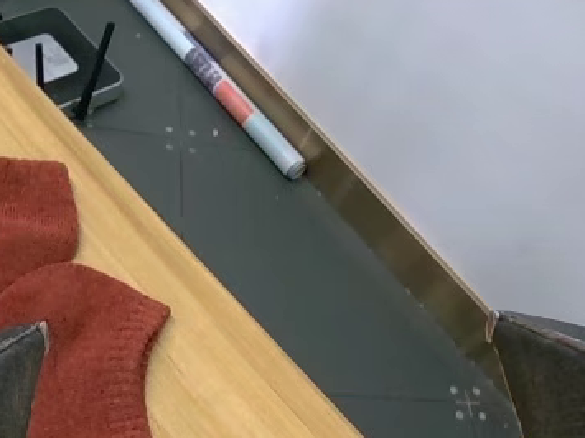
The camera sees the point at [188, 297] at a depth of 29.1 cm.
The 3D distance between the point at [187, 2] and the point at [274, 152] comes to 35.2 cm.
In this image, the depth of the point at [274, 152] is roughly 119.1 cm.
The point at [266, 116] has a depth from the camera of 123.3 cm.
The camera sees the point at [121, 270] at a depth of 28.8 cm.
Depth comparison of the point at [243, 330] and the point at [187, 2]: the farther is the point at [187, 2].
